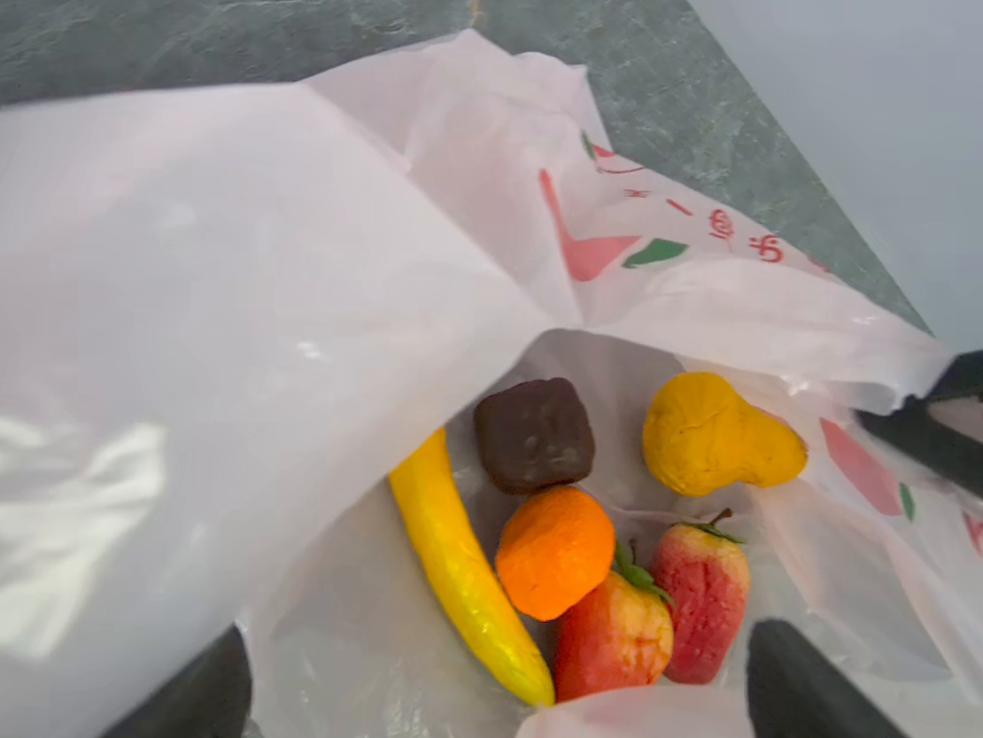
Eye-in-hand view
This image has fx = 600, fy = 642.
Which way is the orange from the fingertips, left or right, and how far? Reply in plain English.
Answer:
It's 3.5 cm to the right.
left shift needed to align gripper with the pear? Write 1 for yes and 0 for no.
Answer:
0
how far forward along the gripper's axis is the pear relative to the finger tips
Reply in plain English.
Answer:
19.8 cm along the approach axis.
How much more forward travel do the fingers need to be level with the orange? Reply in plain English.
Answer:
Something like 13.9 cm.
